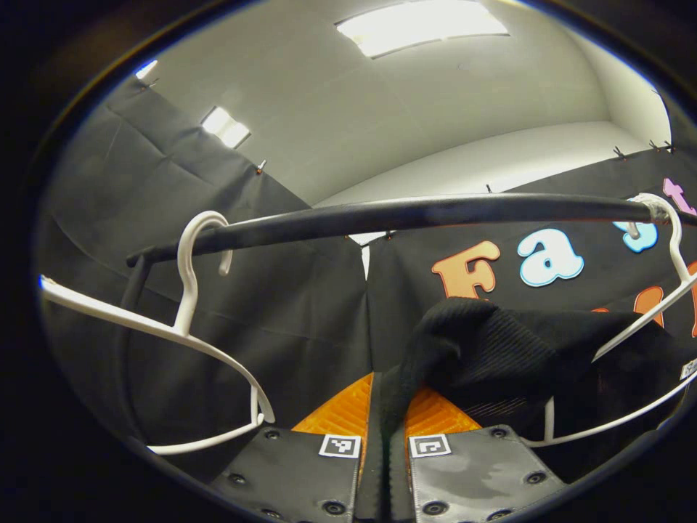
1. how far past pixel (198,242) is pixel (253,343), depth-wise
416 millimetres
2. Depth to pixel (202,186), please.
599 millimetres
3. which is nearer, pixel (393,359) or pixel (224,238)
pixel (224,238)
